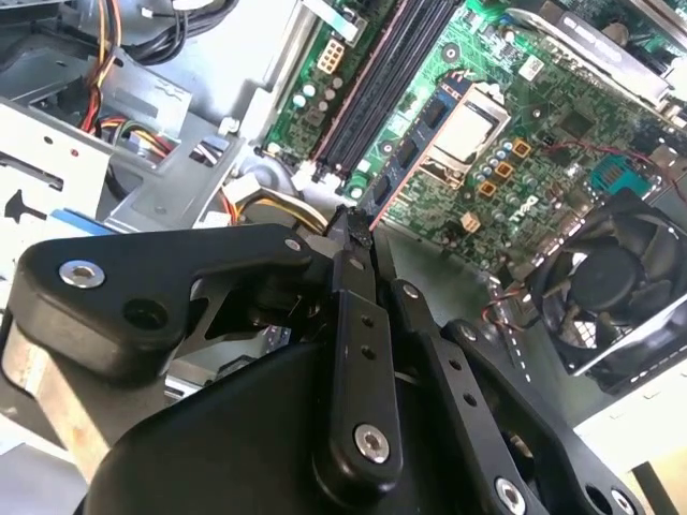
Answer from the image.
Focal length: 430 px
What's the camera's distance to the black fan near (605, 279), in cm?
~25.4 centimeters

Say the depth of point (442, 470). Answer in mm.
~71 millimeters

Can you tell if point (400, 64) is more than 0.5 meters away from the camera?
no

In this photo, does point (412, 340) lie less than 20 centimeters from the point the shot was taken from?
yes

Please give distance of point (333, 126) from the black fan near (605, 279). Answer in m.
~0.198 meters

